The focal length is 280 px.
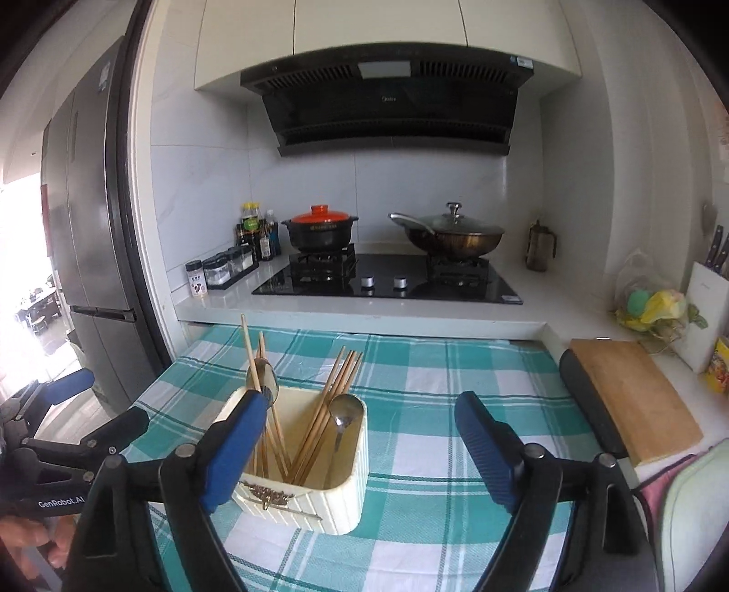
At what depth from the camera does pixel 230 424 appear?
0.087 m

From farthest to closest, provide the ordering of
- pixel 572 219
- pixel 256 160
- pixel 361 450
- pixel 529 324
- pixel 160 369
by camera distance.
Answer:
pixel 256 160
pixel 160 369
pixel 572 219
pixel 529 324
pixel 361 450

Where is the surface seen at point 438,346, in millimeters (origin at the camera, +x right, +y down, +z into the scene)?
(174, 70, 595)

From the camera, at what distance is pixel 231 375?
533mm

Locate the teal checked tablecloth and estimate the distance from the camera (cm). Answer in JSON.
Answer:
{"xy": [424, 401], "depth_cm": 45.6}

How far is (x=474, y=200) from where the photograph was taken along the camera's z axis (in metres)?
0.983

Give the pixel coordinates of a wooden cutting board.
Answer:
(634, 401)

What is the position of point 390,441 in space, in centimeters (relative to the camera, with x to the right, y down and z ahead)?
(4.7, 18.8, 38.4)

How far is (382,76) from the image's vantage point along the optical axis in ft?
2.149

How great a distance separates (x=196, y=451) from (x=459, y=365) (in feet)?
1.746

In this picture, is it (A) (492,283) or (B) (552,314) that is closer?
(B) (552,314)

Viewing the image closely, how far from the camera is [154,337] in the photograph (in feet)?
2.366

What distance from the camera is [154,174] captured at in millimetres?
567

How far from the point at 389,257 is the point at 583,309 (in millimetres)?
704

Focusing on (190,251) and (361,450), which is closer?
(361,450)

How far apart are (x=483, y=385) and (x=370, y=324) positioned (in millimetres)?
286

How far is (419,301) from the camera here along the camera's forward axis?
2.249 feet

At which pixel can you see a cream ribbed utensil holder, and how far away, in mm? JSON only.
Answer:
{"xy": [319, 497], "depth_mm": 200}

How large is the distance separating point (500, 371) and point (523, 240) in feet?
2.509

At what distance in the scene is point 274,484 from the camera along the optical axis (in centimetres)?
20.3
